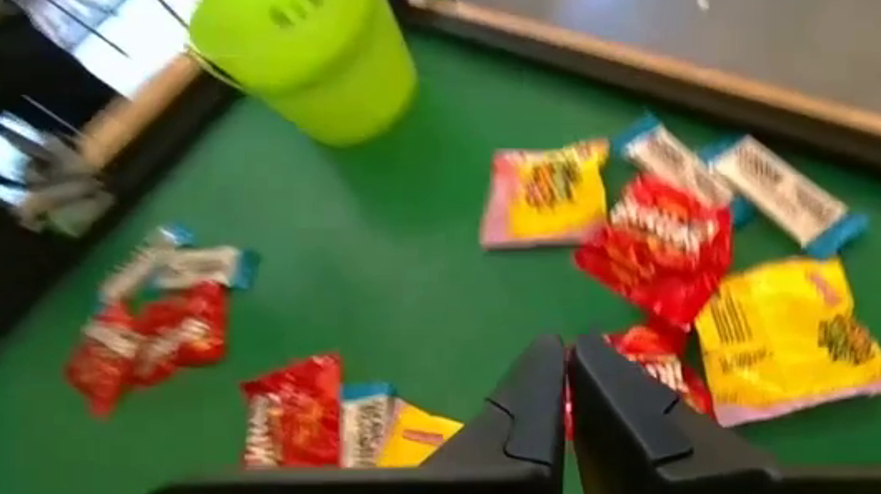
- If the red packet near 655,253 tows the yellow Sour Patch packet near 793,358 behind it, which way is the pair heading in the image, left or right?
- left
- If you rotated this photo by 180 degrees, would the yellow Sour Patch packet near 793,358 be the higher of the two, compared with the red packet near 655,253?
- yes
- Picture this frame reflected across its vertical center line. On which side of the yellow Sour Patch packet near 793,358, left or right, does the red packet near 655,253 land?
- right
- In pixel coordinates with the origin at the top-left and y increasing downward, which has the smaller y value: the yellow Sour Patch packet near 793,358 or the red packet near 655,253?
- the red packet
